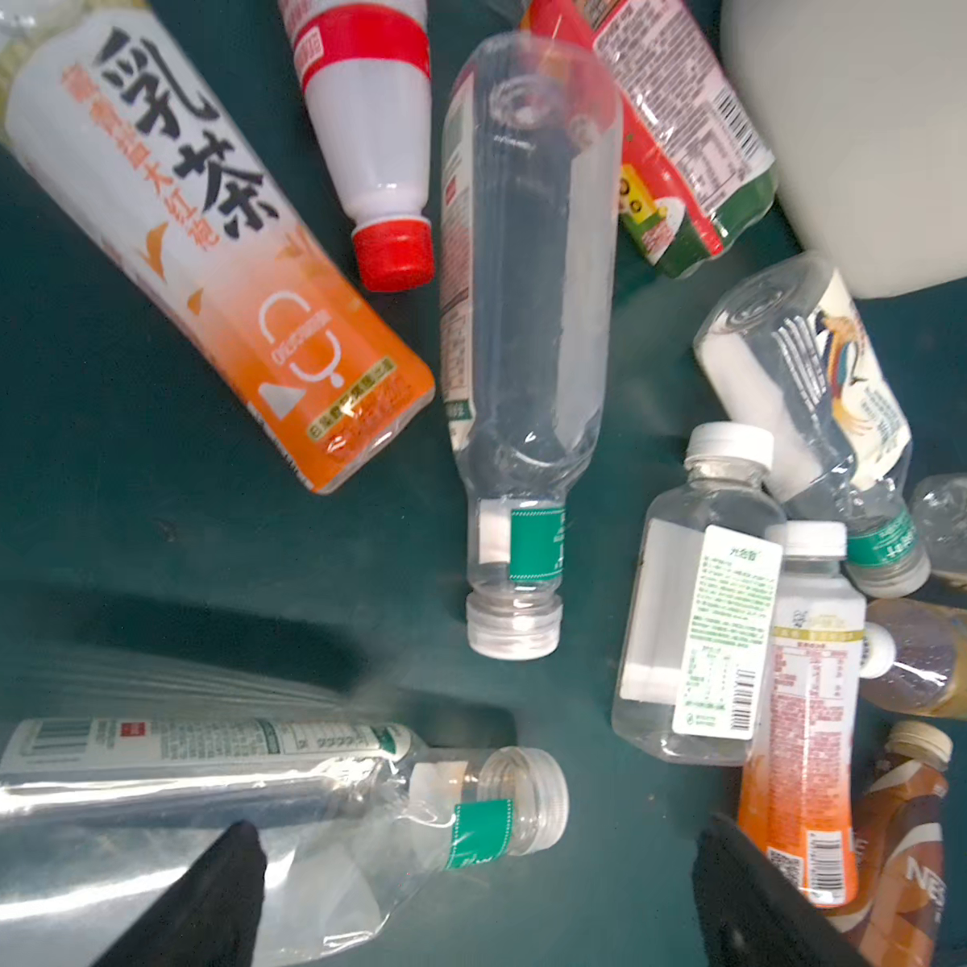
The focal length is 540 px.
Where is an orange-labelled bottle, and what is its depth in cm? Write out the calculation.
Location: (215, 251)
Edges: (119, 266), (253, 151)
Apparent span = √((253 - 119)² + (266 - 151)²) = 177 px
Actual span ≈ 5.2 cm
Distance from the camera = focal length × actual span / apparent span = 540 × 5.2 / 177 = 15.9 cm
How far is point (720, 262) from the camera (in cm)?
30.3
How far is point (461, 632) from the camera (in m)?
0.248
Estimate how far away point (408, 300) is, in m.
0.233
